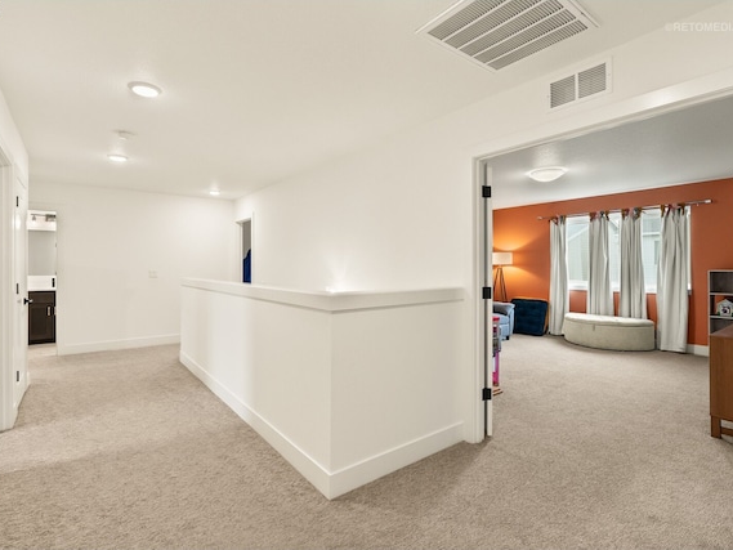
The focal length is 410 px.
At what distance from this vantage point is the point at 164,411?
3390mm

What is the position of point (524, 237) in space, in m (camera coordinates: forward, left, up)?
(7.95, -3.05, 0.72)

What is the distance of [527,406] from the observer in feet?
12.1

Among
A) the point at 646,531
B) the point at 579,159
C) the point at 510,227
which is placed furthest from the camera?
the point at 510,227

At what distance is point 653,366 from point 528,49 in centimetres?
467

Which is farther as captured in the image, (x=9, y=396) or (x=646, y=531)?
(x=9, y=396)

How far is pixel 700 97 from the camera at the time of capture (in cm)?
191

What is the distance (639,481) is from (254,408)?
253cm

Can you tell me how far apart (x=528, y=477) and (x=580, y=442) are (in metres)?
0.75

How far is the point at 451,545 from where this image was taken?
1.83 m

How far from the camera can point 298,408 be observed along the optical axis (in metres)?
2.49

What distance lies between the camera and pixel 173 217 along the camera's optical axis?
639 cm

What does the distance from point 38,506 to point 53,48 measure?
94.8 inches

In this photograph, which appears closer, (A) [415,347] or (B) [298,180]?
(A) [415,347]

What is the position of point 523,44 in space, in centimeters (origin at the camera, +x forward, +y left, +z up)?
(215, -82, 120)

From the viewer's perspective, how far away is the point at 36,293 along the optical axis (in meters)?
6.08

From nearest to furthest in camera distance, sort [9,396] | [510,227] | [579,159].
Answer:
[9,396]
[579,159]
[510,227]

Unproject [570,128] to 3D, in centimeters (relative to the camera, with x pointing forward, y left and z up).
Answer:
(238, -117, 85)

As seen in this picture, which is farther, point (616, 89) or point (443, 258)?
point (443, 258)

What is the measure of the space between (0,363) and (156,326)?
10.8 feet

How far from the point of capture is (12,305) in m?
3.05

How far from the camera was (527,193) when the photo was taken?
265 inches

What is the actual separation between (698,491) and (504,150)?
2263 millimetres
